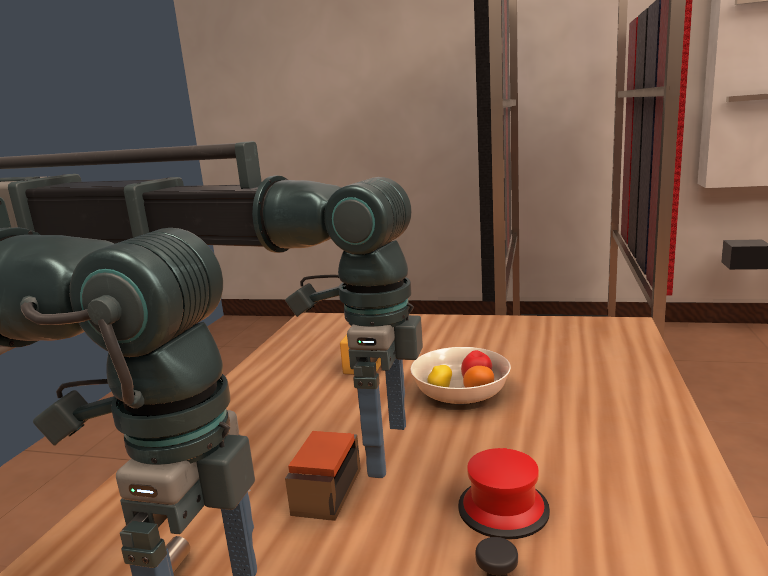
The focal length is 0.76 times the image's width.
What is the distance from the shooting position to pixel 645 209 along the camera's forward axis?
88.77 inches

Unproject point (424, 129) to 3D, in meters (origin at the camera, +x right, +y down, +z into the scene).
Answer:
(0.239, -0.934, 3.467)

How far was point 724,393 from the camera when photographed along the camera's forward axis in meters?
2.592

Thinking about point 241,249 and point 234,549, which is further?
point 241,249

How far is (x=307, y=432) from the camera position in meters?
0.933

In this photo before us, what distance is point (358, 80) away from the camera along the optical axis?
3.477 metres

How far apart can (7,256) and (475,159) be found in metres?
3.274

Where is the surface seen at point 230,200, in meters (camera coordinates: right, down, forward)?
(-0.151, -0.086, 0.578)

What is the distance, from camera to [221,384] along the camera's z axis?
384 millimetres

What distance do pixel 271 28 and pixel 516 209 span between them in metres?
1.826

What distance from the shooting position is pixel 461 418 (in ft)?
3.081

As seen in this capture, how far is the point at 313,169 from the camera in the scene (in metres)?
3.710

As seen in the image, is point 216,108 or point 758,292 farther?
point 216,108

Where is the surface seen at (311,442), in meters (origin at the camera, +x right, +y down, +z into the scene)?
(-0.096, 0.206, 0.782)

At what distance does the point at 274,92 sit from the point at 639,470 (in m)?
3.352

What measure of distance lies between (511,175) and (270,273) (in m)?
1.783

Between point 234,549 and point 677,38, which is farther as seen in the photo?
point 677,38

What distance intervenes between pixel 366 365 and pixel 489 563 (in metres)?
0.250

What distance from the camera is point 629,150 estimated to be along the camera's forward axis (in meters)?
2.668

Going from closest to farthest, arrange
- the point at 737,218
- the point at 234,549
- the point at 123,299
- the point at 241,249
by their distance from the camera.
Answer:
the point at 123,299 < the point at 234,549 < the point at 737,218 < the point at 241,249

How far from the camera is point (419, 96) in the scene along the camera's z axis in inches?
134.57

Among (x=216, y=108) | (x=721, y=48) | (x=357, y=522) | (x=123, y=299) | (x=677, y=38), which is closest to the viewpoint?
(x=123, y=299)

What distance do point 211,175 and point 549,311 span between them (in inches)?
92.55
